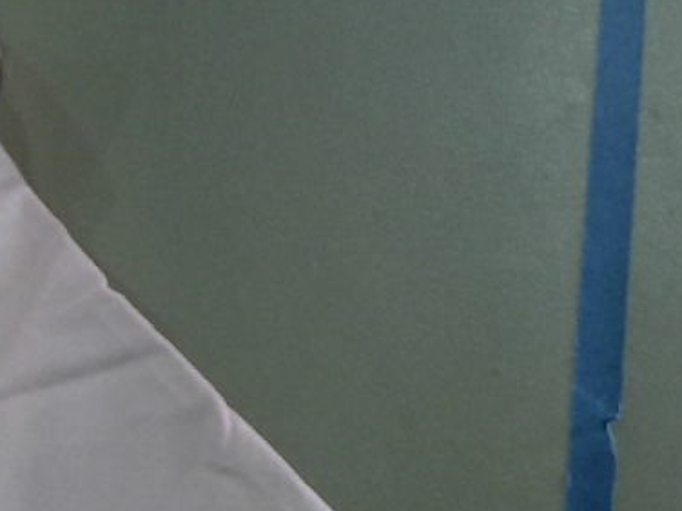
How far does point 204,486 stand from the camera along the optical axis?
0.170m

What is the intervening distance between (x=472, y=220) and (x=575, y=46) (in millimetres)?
47

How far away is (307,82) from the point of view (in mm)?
192

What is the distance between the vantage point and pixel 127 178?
0.190 metres

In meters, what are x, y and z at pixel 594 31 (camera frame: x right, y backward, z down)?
(0.057, -0.188, -0.050)

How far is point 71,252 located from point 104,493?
0.170 feet

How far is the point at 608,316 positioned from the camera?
6.68 inches

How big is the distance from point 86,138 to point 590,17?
0.116 m

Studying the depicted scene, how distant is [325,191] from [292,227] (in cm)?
1.1

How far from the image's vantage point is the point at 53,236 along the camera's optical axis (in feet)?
0.617

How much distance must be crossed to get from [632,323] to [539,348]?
20 mm

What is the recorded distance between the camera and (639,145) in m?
0.179

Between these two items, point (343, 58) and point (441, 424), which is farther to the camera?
point (343, 58)

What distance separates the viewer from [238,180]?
0.187m

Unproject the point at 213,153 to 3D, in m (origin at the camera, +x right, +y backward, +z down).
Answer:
(-0.028, -0.190, -0.022)

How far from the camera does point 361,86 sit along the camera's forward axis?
0.190m

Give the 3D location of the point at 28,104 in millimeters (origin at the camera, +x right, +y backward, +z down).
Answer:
(-70, -198, -34)

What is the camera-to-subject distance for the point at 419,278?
177 mm

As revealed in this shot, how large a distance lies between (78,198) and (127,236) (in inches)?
0.57

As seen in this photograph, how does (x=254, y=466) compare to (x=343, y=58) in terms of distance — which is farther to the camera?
(x=343, y=58)
